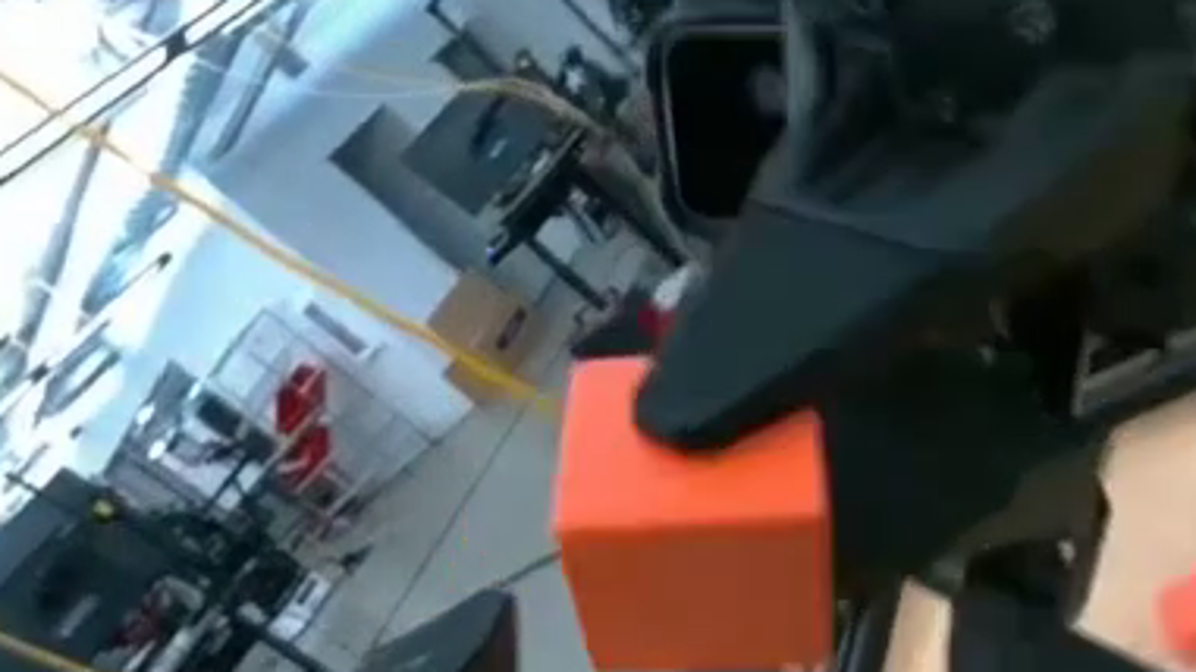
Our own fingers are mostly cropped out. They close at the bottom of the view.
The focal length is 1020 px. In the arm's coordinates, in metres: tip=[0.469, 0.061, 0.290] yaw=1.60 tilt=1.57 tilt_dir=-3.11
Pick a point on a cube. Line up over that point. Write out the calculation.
Cube: pixel (698, 538)
Where the gripper would land: below the image
Gap right in the image ≈ 0.004 m
Gap up in the image ≈ 0.008 m
Image right, in the arm's axes = (cos(yaw), sin(yaw)) = (cos(1.60), sin(1.60)) = (-0.029, 1.000)
Image up, in the arm's axes = (-sin(yaw), cos(yaw)) = (-1.000, -0.029)
Move = gap right × image right + gap up × image up = 0.004 × (-0.029, 1.000) + 0.008 × (-1.000, -0.029) = (-0.008, 0.004) m
Target = tip + move = (0.469, 0.061) + (-0.008, 0.004) = (0.461, 0.065) m
Distance to move = √((-0.008)² + 0.004²) = 0.009 m
Lined up to begin with (within 0.02 m)? 0.009 < 0.02, so yes
